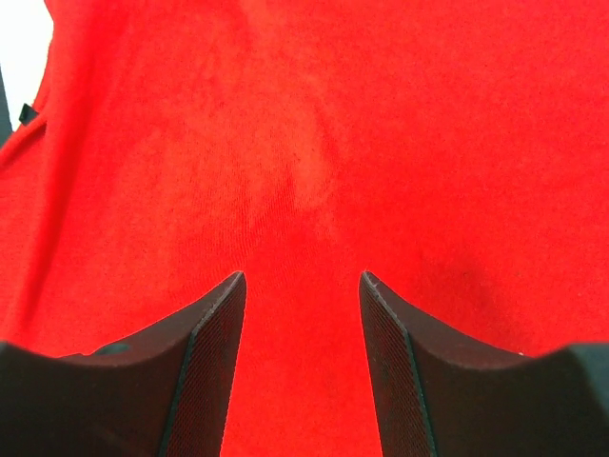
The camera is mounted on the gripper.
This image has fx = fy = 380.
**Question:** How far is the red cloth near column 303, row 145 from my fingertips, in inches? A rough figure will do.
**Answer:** About 5 in

